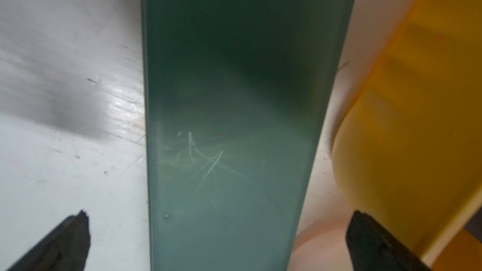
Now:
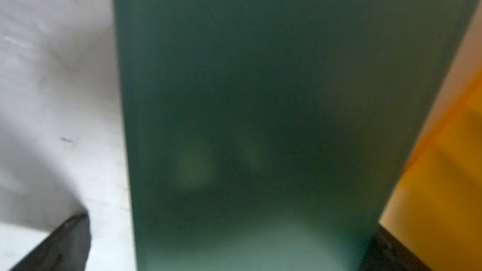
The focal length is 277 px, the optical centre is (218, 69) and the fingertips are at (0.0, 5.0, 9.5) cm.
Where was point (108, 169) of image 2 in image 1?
[120, 106]
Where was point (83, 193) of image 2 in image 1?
[101, 126]
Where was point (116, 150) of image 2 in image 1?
[127, 89]
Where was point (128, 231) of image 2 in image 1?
[138, 158]
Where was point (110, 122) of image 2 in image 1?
[123, 67]
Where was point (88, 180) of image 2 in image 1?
[105, 115]
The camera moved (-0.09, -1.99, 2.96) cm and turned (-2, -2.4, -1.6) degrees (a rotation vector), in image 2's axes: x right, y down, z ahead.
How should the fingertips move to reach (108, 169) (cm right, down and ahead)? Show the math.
Same point in image 1: (120, 106)
Lens distortion: small
Without the rotation = (120, 106) rotated by (2, 2.4, 1.6) degrees = (132, 93)
Disparity in y = 93 - 169 = -76 px
Pixels from centre = 93 - 69 = 24 px
Depth = (focal length * move down - pixels from centre * move ahead) / disparity = (277 * (-1.99) - 24 * 2.96) / (-76) = (-551.23 - 71.04) / (-76) = -622.27 / (-76) = 8.2 cm
Right of the camera: about -3.3 cm
Down from the camera: about 2.8 cm
From the fingertips = (right, down, depth) - fingertips = (-3.3, 2.8, 8.2) - (0.0, 5.0, 9.5) = (-3.3, -2.2, -1.3) cm
Would closing now pinch that exact spot? no
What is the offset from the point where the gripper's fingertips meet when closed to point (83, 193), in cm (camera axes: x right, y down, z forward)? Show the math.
Same point in image 1: (101, 126)
Lens distortion: small
Without the rotation = (101, 126) rotated by (2, 2.4, 1.6) degrees = (114, 112)
Disparity in y = 112 - 193 = -81 px
Pixels from centre = 112 - 69 = 43 px
Depth = (focal length * move down - pixels from centre * move ahead) / disparity = (277 * (-1.99) - 43 * 2.96) / (-81) = (-551.23 - 127.28) / (-81) = -678.51 / (-81) = 8.4 cm
Right of the camera: about -4.1 cm
Down from the camera: about 3.5 cm
From the fingertips = (right, down, depth) - fingertips = (-4.1, 3.5, 8.4) - (0.0, 5.0, 9.5) = (-4.1, -1.5, -1.1) cm
Would closing now pinch that exact spot? no
